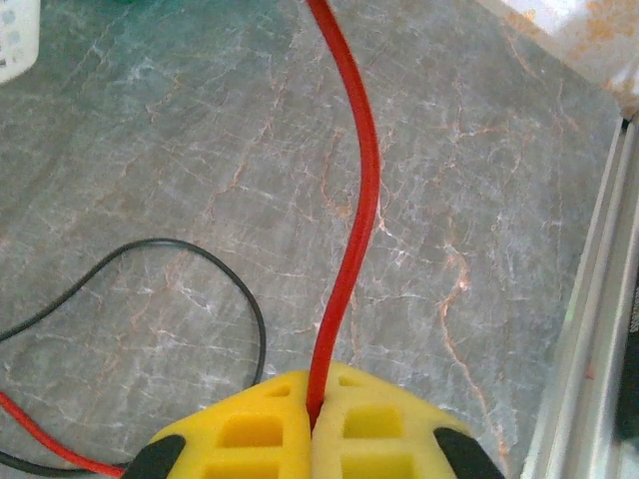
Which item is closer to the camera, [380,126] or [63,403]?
[63,403]

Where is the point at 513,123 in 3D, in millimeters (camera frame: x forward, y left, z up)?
(354, -181, 106)

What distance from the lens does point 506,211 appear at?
0.301 meters

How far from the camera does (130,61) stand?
25.9 cm

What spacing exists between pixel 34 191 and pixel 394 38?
1.027 ft

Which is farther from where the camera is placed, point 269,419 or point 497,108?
point 497,108

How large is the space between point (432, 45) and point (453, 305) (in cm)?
25.9

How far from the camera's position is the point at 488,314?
0.830ft

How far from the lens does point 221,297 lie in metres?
0.208

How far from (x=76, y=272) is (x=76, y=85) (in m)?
0.124

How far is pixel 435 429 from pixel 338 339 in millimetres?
156

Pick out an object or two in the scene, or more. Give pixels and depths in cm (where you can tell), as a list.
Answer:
- metal rail (589, 330): 27.1 cm
- red cable (369, 180)

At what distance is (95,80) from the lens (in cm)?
24.5

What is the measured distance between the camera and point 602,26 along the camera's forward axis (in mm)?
443

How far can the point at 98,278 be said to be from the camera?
195 mm

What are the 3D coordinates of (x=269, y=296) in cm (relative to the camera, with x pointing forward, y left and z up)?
(21.6, 2.5, -3.1)

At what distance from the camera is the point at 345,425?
0.066 m

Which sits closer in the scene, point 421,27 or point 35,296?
point 35,296
